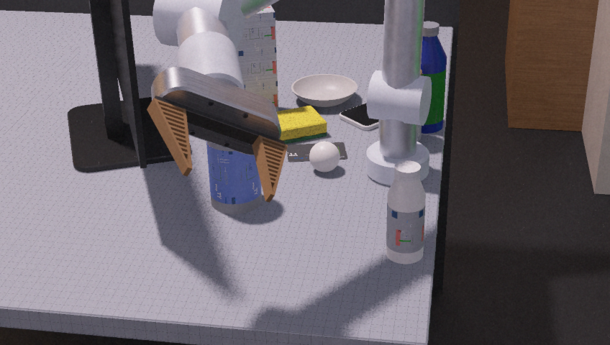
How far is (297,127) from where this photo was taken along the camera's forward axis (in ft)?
4.632

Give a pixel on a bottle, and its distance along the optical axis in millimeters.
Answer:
(406, 214), 1100 millimeters

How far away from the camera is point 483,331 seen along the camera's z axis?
2.008 meters

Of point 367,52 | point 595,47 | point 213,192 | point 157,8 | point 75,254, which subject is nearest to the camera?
point 157,8

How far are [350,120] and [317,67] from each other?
241 millimetres

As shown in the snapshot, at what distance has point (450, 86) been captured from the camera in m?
1.906

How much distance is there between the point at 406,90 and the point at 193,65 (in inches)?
17.60

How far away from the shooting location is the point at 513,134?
9.264 feet

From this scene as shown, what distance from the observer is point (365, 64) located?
5.537ft

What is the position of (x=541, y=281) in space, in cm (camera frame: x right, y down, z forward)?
(53.6, 24.7, 216.4)

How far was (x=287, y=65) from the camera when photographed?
5.551ft

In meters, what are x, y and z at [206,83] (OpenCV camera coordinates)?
(-0.085, -0.078, 0.830)

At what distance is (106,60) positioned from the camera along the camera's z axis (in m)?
1.366

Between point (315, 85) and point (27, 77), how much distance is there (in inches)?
19.97

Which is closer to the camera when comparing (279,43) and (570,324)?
(279,43)

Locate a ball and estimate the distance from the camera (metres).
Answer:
[324,157], 1.312 metres

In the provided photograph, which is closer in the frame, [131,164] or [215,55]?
[215,55]

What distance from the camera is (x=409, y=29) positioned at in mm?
1215

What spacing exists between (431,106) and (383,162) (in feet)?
0.580
